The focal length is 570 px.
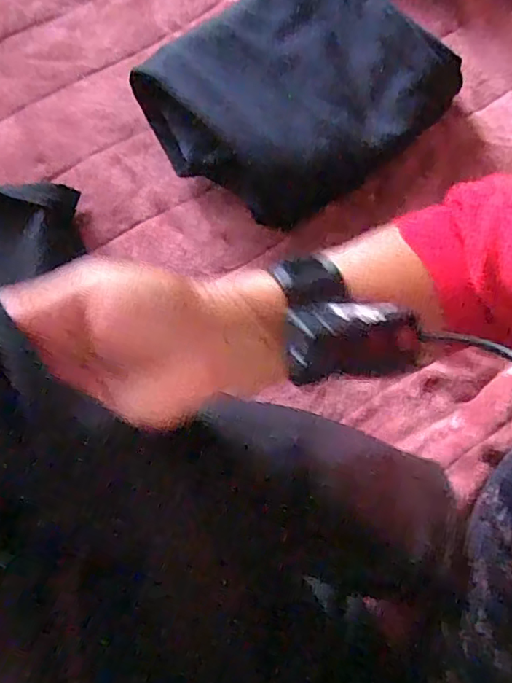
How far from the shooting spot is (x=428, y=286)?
12.74 inches

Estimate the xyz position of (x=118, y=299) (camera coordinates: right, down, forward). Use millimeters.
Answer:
(-68, -21, 280)

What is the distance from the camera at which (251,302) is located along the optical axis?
0.30 m

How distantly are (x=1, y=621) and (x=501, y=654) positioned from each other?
1.216 ft

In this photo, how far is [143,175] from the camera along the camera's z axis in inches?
24.92

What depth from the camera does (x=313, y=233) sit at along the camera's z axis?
61.4cm

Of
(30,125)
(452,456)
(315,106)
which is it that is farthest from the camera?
(30,125)

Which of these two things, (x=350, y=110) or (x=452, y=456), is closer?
(x=452, y=456)

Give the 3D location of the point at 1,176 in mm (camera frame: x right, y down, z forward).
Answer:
(-281, -183, 623)

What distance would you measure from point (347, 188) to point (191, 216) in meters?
0.17

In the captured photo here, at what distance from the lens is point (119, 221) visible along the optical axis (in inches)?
24.19

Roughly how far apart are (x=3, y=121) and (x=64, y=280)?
477 millimetres

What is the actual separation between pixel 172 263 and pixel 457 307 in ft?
1.15

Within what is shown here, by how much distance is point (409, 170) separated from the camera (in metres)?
0.62

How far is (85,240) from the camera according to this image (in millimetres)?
597

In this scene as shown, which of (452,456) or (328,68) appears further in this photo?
(328,68)

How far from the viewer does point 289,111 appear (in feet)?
1.90

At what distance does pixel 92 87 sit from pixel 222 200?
217 mm

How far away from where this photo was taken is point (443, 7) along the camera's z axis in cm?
69.6

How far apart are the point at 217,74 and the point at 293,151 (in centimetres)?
10.6

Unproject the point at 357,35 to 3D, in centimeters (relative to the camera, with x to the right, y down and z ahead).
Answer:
(10.6, -31.9, 60.3)

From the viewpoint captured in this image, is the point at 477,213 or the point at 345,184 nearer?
the point at 477,213

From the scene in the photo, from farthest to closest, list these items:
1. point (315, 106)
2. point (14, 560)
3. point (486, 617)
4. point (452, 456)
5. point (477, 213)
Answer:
point (315, 106) > point (452, 456) > point (14, 560) > point (486, 617) > point (477, 213)
